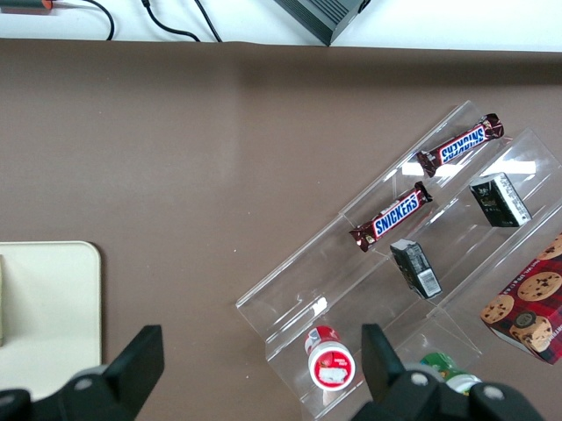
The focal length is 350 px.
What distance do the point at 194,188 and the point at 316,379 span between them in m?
0.360

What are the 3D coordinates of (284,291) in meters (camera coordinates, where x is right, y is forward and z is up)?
(-0.002, 0.594, -0.143)

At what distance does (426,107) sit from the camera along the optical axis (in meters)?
0.620

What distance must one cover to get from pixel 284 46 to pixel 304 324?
0.477 metres

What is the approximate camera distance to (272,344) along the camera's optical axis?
56.7cm

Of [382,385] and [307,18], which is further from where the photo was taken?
[307,18]

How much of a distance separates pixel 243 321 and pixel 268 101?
0.383m

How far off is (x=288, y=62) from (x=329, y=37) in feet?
0.263

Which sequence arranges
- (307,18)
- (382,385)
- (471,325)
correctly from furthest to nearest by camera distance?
(307,18) > (471,325) > (382,385)

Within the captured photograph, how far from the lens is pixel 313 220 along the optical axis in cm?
60.4

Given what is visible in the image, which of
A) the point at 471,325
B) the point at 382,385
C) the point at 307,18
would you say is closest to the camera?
the point at 382,385

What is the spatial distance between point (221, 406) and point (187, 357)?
10.3 cm

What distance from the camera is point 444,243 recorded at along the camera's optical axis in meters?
0.599

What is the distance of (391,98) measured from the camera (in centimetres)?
61.7

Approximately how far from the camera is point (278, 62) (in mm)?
609

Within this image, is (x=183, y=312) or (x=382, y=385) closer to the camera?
(x=382, y=385)

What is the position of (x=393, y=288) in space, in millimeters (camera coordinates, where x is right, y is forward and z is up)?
(183, 594, -137)

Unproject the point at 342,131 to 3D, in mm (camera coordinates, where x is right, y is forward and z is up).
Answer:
(98, 611, 135)

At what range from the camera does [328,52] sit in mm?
617

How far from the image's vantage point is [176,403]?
0.596 meters

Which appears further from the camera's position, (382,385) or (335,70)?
(335,70)

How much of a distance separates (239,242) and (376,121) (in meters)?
0.320

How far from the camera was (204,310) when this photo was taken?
59.5 cm
